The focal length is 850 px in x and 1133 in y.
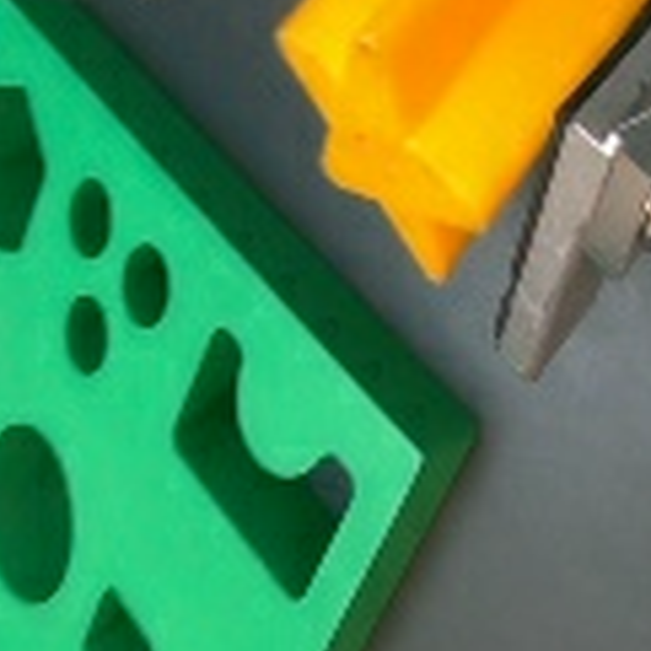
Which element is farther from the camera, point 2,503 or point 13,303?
point 2,503

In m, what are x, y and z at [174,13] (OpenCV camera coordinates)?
(-0.062, -0.096, 0.339)

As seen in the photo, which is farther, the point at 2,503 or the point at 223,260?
the point at 2,503

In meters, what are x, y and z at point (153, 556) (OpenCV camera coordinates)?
(-0.060, 0.060, 0.291)

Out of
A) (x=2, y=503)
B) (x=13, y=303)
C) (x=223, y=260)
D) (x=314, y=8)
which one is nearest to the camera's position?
(x=314, y=8)

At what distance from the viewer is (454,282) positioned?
287 millimetres

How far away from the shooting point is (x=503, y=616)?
28.4 cm

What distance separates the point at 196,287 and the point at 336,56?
0.122 meters

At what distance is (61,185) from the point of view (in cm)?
30.5

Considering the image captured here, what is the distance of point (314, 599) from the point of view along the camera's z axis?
0.260 metres

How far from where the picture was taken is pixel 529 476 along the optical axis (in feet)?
0.910

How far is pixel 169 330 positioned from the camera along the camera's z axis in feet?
0.929

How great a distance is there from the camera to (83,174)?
0.300m

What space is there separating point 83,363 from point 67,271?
0.086 feet

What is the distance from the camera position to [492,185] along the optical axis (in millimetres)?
157

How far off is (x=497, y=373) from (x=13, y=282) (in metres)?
0.183

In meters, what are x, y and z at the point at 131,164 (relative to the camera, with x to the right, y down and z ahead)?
(-0.067, -0.042, 0.288)

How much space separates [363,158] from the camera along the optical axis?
18.0cm

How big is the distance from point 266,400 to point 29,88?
0.442 feet

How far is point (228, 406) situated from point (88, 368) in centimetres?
5.3

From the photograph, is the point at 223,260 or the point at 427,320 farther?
the point at 427,320

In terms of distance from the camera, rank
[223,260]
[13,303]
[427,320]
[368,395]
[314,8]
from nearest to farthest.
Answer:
[314,8], [368,395], [223,260], [427,320], [13,303]

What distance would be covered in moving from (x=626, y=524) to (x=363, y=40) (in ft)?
0.540
